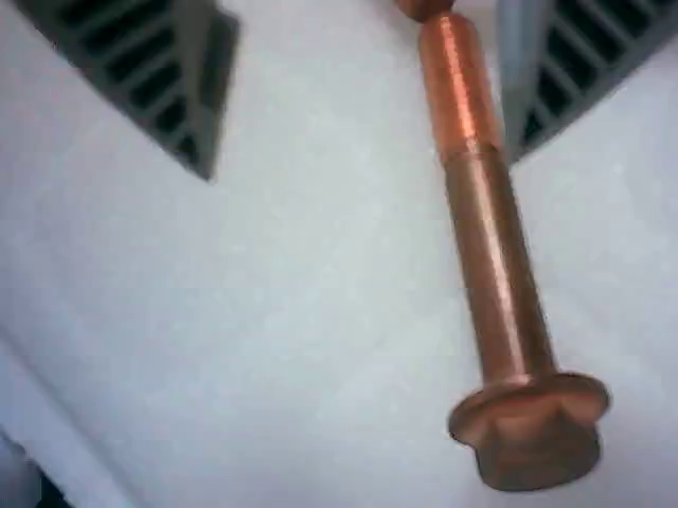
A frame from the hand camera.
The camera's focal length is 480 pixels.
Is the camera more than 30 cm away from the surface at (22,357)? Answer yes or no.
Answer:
no
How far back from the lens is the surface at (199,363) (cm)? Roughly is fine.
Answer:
17 cm
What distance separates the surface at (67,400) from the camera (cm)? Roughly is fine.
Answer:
18 cm
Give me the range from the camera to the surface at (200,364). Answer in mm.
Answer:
175 mm
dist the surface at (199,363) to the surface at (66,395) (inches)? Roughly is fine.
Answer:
2 in
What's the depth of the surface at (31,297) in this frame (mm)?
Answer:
161 mm
